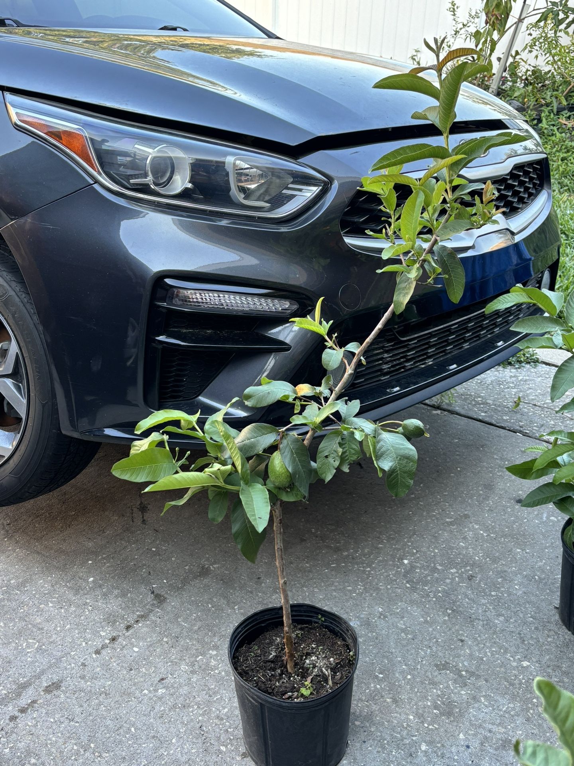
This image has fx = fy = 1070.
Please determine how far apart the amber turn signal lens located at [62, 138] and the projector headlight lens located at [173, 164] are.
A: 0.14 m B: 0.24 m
B

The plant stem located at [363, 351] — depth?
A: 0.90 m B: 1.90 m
B

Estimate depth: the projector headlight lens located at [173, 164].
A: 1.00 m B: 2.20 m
B

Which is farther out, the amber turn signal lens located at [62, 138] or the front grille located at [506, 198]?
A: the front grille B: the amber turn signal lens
A

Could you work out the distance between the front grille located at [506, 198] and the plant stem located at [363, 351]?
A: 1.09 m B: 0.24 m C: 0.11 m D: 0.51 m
A

